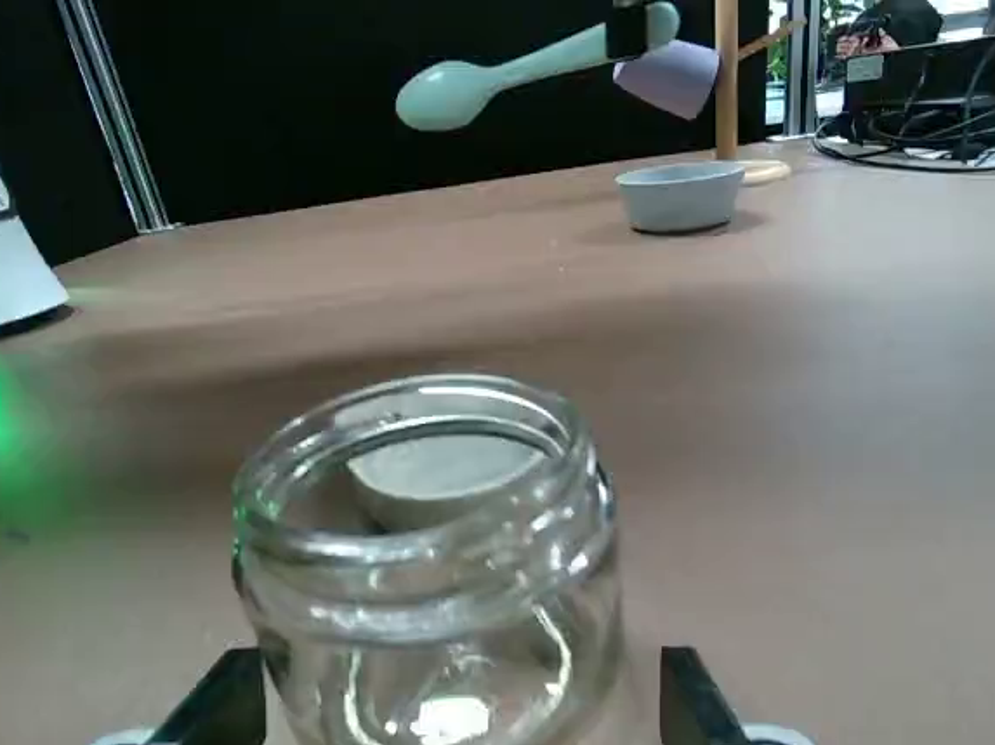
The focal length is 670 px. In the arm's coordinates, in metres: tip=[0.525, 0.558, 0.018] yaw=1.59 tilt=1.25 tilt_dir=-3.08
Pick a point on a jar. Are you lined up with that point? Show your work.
Jar: at (441, 652)
Spot straight below the gripper: (467, 655)
Error right in the picture ≈ -0.006 m
Error up in the picture ≈ -0.001 m
Picture right, in the arm's axes = (cos(yaw), sin(yaw)) = (cos(1.59), sin(1.59)) = (-0.019, 1.000)
Picture up, in the arm's axes = (-sin(yaw), cos(yaw)) = (-1.000, -0.019)
Move = error right × picture right + error up × picture up = -0.006 × (-0.019, 1.000) + (-0.001) × (-1.000, -0.019) = (0.001, -0.006) m
New position = tip + move = (0.525, 0.558) + (0.001, -0.006) = (0.526, 0.552) m
Length of the move = √(0.001² + (-0.006)²) = 0.006 m
Lined up (within 0.02 m)? 0.006 < 0.02, so yes
